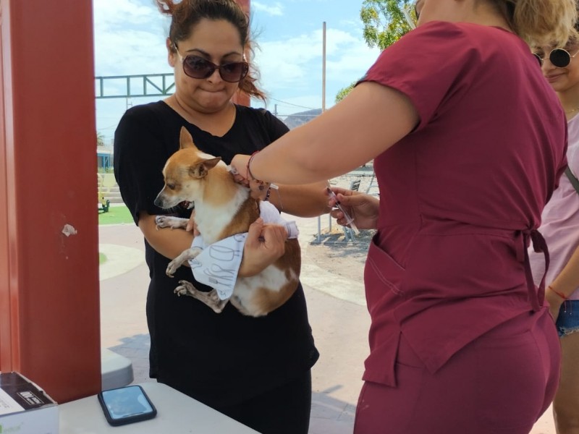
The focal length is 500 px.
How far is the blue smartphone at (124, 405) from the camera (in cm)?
116.0
